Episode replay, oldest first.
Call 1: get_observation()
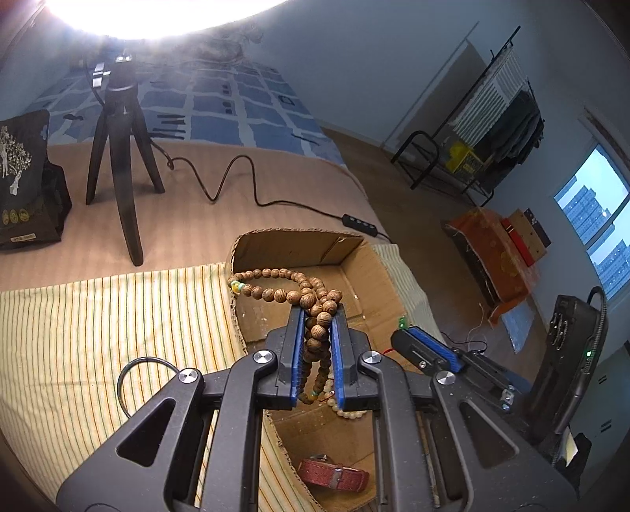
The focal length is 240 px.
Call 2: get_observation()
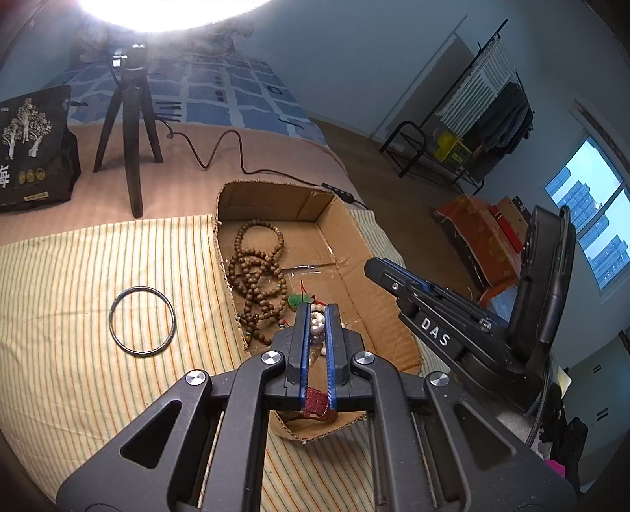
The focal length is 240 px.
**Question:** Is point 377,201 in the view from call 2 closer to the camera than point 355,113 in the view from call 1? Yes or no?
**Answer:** Yes.

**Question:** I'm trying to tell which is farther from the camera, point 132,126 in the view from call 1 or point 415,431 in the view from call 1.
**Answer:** Point 132,126 in the view from call 1.

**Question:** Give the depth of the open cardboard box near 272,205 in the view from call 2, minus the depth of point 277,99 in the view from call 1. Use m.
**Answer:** -0.423 m.

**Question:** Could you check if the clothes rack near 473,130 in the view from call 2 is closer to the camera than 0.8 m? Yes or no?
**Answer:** No.

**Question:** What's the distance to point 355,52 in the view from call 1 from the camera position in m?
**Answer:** 1.168 m.

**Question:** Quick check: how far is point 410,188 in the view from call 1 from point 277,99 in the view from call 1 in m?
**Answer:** 1.210 m.

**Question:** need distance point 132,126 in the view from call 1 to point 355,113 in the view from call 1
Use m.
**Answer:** 1.752 m.

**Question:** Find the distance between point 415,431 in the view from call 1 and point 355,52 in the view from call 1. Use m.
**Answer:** 1.735 m.

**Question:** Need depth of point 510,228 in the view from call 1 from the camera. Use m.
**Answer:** 1.349 m.

